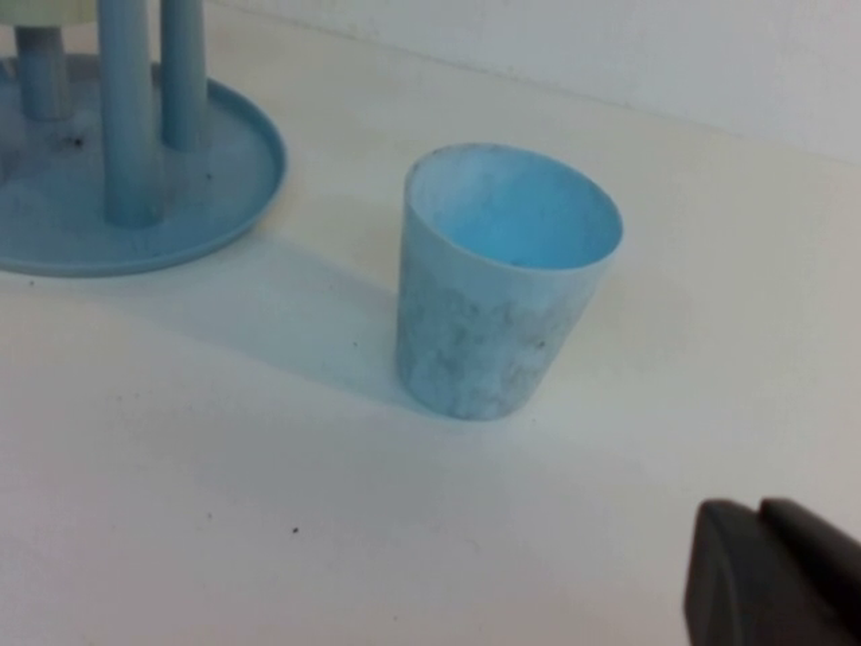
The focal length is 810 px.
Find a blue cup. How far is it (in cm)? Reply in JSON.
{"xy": [498, 276], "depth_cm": 26.3}
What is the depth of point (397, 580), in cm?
27.3
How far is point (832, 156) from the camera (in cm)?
58.4
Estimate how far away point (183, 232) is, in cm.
37.8
